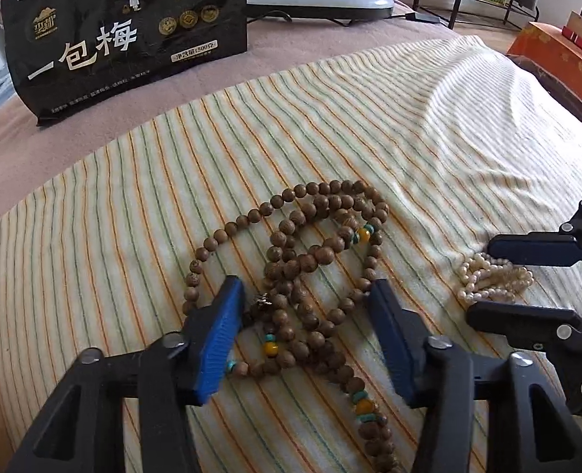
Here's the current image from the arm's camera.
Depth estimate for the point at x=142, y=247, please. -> 5.2 in
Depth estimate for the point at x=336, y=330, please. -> 4.4 in
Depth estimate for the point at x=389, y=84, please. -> 8.2 in
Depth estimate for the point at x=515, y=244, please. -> 4.8 in
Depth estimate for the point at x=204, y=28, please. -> 8.2 in
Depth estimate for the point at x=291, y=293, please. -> 4.7 in
